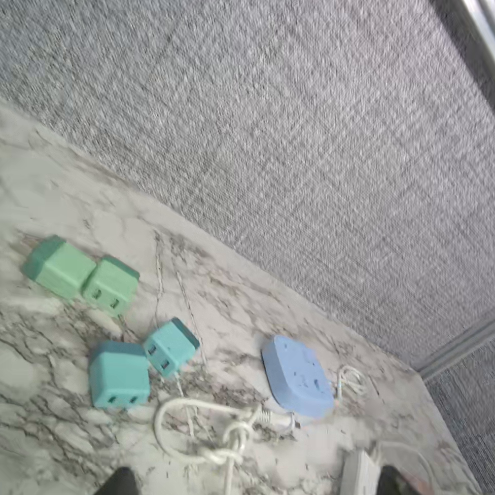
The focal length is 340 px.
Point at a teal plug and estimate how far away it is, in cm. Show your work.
Position in the image: (173, 343)
Edges: (155, 330), (184, 363)
Apparent span = √((184 − 155)² + (363 − 330)²) = 44 px
Actual span ≈ 4.0 cm
Depth = focal length × actual span / apparent span = 340 × 4.0 / 44 = 30.9 cm
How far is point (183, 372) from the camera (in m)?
0.345
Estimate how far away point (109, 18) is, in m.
0.422
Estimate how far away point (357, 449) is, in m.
0.474
